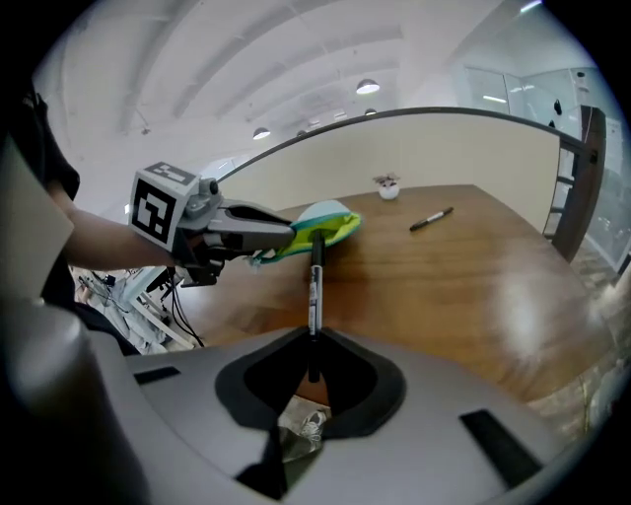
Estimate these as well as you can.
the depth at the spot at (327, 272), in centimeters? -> 24.3 centimeters
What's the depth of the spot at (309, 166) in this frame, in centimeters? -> 53.7 centimeters
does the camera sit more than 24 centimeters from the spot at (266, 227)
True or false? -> false
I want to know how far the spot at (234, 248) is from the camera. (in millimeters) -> 161 millimeters
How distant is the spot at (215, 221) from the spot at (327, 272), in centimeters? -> 17.7 centimeters
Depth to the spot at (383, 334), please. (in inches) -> 5.4 inches
